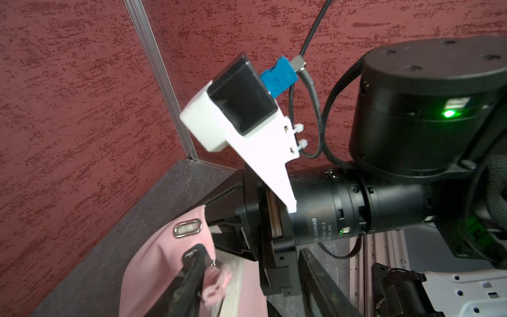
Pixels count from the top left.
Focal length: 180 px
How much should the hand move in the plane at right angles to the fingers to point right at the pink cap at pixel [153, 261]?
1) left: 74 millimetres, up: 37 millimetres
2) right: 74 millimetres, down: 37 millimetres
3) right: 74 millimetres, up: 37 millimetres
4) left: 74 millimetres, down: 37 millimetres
4
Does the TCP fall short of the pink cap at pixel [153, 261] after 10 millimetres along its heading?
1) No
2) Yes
2
